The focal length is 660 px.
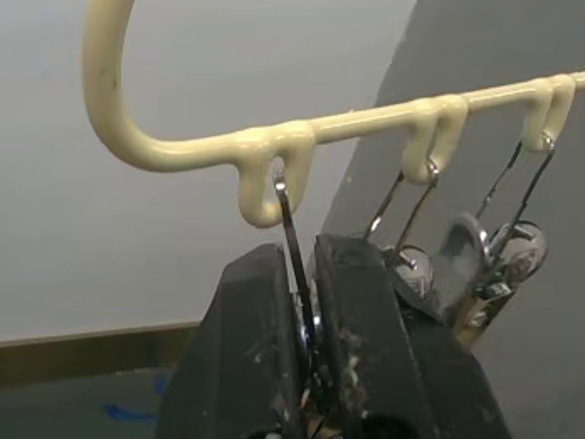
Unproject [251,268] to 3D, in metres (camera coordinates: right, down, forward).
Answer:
(-0.006, 0.007, 0.094)

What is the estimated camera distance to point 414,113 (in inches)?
4.98

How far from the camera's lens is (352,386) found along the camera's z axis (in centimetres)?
6.8

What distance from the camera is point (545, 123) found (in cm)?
14.3

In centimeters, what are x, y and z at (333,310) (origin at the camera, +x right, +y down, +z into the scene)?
(0.5, 1.1, 7.8)

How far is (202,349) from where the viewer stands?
7.4 cm

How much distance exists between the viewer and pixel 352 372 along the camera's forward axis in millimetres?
70

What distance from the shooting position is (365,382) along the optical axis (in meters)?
0.068

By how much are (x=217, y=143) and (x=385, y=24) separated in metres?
0.873

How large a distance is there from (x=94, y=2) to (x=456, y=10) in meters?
0.864

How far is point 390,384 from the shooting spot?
0.068 m

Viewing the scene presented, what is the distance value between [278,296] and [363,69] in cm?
90.6

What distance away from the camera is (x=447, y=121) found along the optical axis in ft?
0.433

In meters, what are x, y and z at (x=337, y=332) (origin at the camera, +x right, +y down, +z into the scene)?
(0.005, 0.013, 0.075)

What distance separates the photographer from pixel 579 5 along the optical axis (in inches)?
29.73
